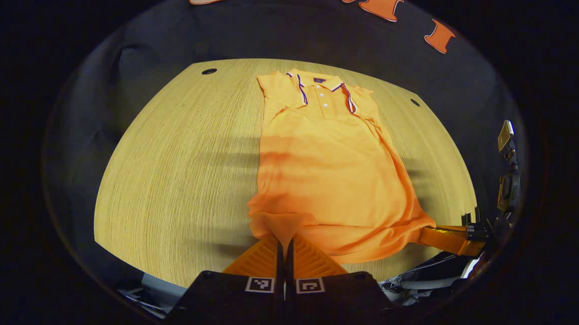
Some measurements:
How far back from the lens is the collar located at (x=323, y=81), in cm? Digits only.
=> 44.9
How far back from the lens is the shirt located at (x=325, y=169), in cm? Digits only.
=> 25.7
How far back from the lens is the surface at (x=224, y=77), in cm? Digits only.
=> 42.7
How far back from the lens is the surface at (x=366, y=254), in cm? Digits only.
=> 17.2
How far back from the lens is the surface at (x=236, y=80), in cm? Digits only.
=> 41.3
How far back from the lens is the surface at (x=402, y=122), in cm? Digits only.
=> 39.1
